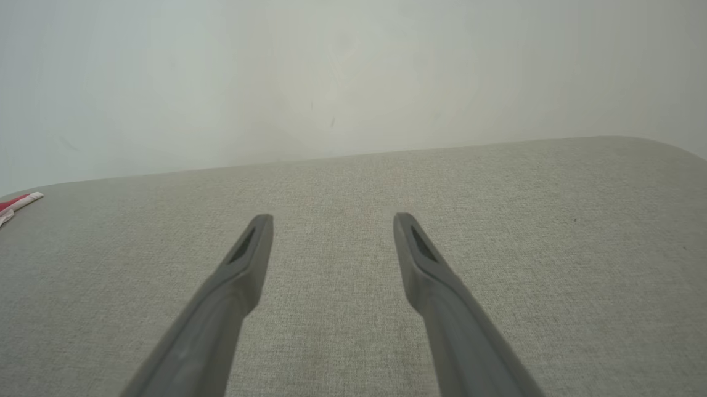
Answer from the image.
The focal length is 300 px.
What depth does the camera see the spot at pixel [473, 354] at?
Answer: Around 6.2 centimeters
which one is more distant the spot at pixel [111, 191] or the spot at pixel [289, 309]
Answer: The spot at pixel [111, 191]
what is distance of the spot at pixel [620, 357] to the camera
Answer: Around 14.7 centimeters
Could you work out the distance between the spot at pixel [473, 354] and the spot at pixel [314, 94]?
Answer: Around 49.2 centimeters
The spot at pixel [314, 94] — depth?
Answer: Around 50.0 centimeters
